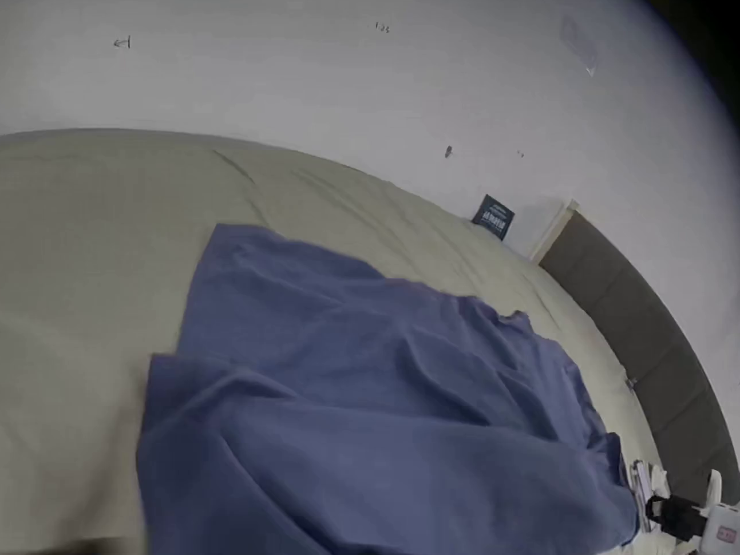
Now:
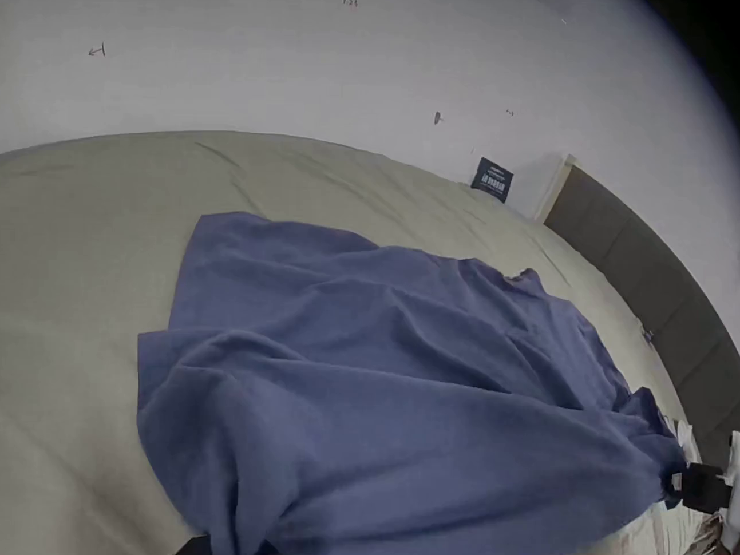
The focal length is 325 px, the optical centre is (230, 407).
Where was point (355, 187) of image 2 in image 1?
[364, 214]
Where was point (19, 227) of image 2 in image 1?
[22, 215]
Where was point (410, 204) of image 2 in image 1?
[415, 236]
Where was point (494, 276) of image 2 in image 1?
[490, 314]
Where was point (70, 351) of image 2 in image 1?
[69, 359]
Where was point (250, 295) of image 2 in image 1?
[257, 318]
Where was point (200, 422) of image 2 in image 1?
[205, 452]
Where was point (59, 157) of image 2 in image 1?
[69, 146]
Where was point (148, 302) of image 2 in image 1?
[154, 315]
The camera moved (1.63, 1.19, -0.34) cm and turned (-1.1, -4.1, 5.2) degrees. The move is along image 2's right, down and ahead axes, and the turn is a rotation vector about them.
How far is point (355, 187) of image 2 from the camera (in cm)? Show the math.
Match in image 1: (364, 214)
Lens distortion: too large to triangulate
Estimated depth ≈ 41.4 cm
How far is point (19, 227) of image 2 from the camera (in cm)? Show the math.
Match in image 1: (22, 215)
Lens distortion: too large to triangulate
Estimated depth ≈ 30.1 cm
